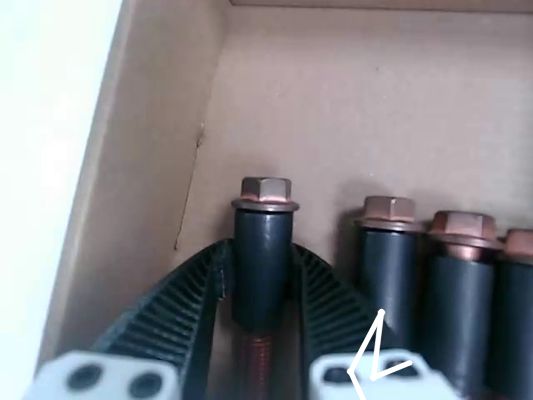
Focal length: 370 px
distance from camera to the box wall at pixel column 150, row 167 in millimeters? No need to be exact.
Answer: 132
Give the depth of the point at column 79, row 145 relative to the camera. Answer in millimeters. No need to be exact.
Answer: 155
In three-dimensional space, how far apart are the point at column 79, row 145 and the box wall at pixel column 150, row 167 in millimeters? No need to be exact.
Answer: 45
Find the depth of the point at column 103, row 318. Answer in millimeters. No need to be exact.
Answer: 122
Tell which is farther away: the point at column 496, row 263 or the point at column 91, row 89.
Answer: point at column 91, row 89
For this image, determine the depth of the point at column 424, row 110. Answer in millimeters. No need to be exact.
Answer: 139
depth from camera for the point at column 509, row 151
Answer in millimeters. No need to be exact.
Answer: 130
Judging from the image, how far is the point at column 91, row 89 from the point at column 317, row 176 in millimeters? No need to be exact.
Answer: 100
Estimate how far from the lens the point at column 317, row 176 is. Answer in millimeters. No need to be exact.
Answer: 146
